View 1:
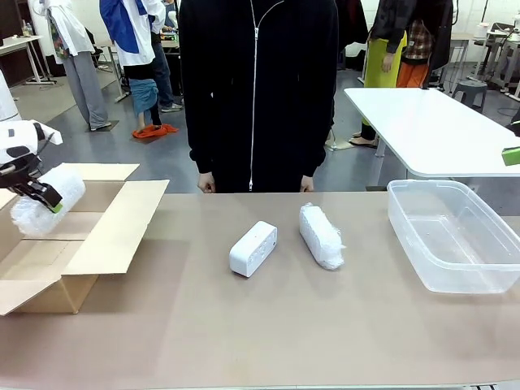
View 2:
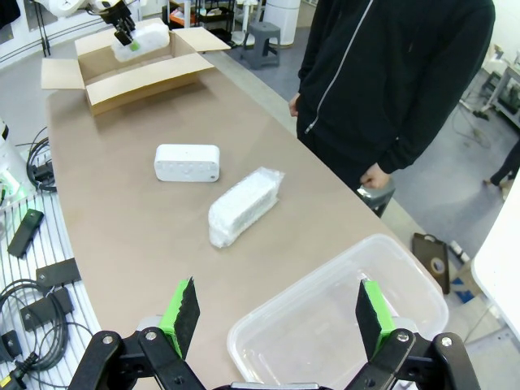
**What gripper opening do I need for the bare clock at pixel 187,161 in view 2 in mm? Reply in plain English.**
Just about 79 mm.

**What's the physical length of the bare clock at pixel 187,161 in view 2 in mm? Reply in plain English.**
132 mm, roughly.

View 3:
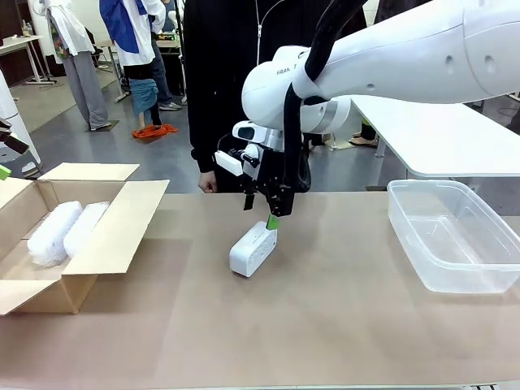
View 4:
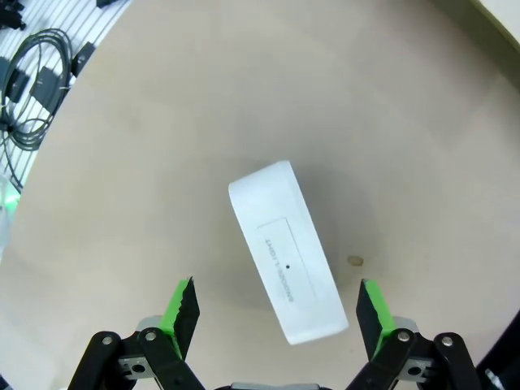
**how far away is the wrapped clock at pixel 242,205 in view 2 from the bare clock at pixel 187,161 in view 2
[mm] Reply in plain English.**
Around 158 mm, point to point.

